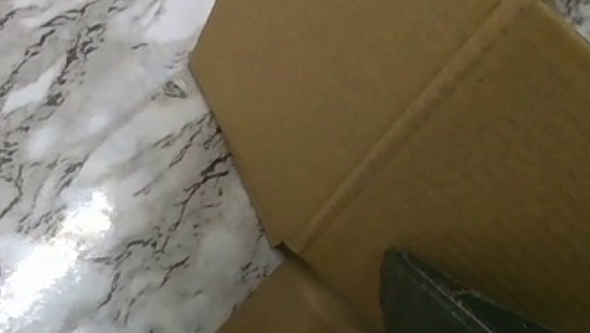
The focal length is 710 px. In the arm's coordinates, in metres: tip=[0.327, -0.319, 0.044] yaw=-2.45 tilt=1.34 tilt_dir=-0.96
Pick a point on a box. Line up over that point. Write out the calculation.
Box: at (402, 94)
Going straight down, the gripper lands at: (154, 301)
Error right in the picture ≈ 0.026 m
Error up in the picture ≈ 0.020 m
Picture right, in the arm's axes = (cos(yaw), sin(yaw)) = (cos(-2.45), sin(-2.45)) = (-0.770, -0.638)
Picture up, in the arm's axes = (-sin(yaw), cos(yaw)) = (0.638, -0.770)
Move = error right * picture right + error up * picture up = 0.026 * (-0.770, -0.638) + 0.020 * (0.638, -0.770) = (-0.007, -0.032) m
New position = tip + move = (0.327, -0.319) + (-0.007, -0.032) = (0.320, -0.351) m
Distance to move = sqrt((-0.007)^2 + (-0.032)^2) = 0.033 m
Lined up before moving (within 0.02 m)? 0.033 >= 0.02, so no
